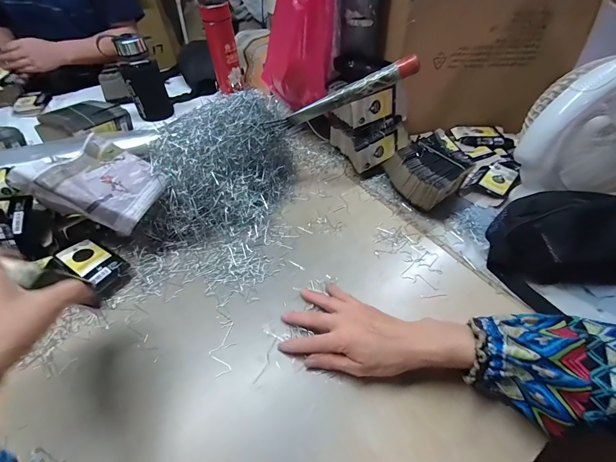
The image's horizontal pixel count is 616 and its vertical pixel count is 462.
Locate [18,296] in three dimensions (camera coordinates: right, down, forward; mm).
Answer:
(-228, 52, 239)

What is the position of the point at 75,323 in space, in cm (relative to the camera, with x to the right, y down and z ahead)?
(-30.1, 12.0, 39.3)

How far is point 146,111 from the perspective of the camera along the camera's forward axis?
0.73m

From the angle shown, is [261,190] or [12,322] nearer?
[12,322]

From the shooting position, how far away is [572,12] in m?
0.56

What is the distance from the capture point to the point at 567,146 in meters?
0.47

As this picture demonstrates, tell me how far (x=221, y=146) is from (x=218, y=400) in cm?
34.3

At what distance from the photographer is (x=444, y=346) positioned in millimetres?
306

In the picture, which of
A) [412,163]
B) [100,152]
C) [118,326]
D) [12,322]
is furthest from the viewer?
[412,163]

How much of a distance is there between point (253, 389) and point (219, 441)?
0.06m

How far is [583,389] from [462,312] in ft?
0.47

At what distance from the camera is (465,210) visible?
1.736 ft

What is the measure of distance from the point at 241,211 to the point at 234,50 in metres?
0.46

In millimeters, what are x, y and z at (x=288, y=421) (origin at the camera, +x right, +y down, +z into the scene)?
(-21, 202, 322)

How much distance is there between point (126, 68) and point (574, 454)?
4.259 feet

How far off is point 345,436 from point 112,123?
28.33 inches

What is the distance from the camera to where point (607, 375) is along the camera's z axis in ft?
0.80

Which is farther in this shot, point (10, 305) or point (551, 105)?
point (551, 105)

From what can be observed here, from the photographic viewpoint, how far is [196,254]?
468 mm

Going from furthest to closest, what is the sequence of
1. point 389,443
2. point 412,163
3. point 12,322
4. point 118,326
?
point 412,163, point 118,326, point 389,443, point 12,322

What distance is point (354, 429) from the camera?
315mm

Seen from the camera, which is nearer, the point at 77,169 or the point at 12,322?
the point at 12,322

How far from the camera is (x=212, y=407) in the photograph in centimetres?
32.4
